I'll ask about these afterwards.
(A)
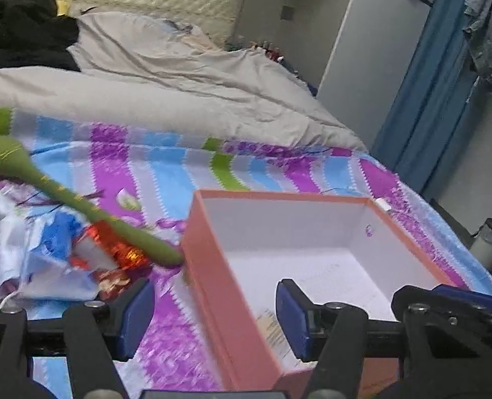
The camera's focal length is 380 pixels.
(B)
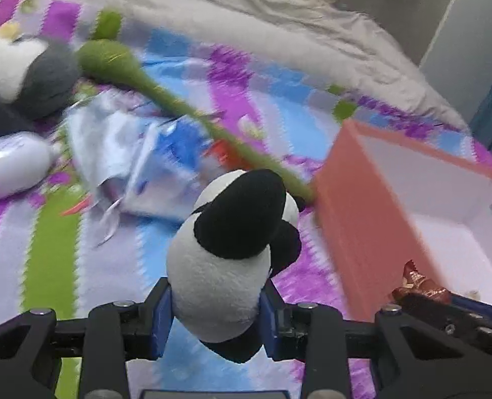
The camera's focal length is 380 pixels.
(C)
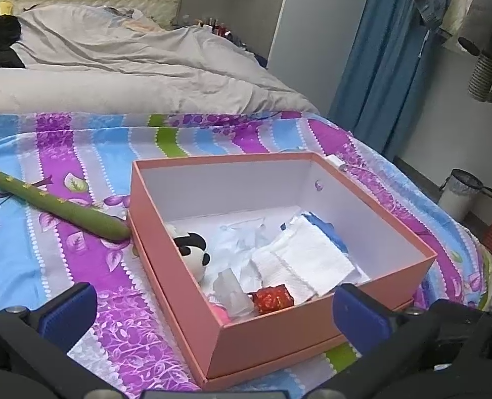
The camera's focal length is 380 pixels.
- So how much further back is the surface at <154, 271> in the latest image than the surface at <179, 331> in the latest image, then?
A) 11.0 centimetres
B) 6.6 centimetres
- B
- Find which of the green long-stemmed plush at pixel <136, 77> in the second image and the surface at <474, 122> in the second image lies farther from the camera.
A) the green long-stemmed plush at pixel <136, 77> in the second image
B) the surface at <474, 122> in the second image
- B
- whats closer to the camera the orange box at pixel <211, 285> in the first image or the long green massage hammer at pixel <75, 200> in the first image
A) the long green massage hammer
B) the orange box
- B
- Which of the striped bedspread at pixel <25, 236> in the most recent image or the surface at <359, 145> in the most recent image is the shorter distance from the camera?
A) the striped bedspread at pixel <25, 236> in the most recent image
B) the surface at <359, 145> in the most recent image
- A
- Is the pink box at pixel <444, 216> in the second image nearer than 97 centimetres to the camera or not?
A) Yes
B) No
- A
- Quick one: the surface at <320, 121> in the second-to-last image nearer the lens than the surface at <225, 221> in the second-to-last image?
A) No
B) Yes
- A
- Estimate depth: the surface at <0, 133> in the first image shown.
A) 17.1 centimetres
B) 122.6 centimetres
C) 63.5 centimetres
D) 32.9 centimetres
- C
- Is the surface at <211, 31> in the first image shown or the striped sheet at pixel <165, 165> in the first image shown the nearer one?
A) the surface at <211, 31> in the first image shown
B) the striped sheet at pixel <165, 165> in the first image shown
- B
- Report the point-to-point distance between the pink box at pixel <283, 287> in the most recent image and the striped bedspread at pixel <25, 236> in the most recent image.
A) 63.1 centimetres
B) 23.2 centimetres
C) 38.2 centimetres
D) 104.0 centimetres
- C
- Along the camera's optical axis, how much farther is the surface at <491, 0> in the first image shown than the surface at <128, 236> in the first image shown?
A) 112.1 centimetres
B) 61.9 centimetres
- B
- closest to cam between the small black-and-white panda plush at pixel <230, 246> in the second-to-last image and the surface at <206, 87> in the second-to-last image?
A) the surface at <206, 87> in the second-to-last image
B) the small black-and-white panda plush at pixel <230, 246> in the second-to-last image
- B
